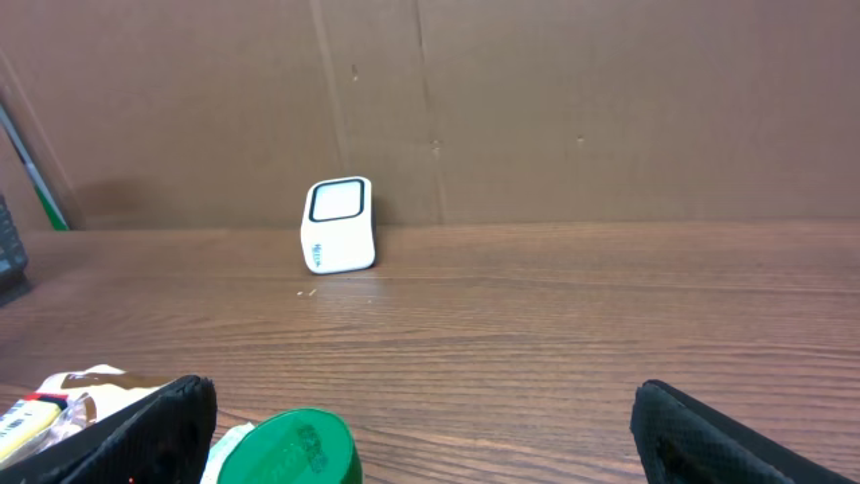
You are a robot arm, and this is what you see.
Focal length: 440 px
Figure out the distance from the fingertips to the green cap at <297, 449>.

154 mm

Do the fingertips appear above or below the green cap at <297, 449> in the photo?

above

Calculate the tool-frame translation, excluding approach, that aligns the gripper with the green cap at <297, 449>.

left 65 mm and down 114 mm

